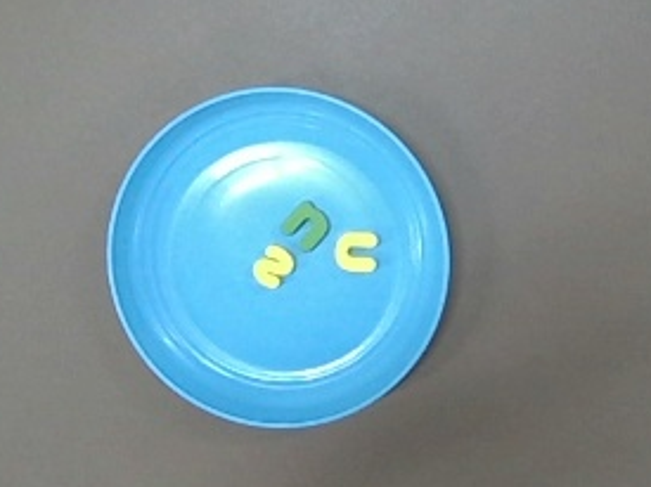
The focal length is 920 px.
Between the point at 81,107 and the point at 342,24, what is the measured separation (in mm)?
162

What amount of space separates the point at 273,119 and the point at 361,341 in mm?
139

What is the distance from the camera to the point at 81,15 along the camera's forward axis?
0.54 m

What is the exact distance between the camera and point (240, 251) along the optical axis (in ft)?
1.78

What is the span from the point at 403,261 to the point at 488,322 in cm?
6.4

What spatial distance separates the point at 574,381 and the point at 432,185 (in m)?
0.15

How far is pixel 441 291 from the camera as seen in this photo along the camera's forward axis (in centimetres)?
51.7

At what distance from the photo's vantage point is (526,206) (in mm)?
529

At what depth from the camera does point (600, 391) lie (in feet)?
1.77

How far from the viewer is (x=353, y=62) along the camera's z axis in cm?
52.9

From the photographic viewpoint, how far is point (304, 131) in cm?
52.7

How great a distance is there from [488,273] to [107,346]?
235 mm

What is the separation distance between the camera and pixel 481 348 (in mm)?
542

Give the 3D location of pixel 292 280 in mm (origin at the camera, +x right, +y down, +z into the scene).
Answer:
(-19, 22, 541)

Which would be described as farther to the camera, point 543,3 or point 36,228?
point 36,228

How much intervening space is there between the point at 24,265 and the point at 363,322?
21.0 cm

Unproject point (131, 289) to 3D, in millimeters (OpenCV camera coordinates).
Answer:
(-114, 27, 542)

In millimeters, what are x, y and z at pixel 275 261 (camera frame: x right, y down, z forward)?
(-29, 11, 538)

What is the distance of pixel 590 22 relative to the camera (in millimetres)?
513
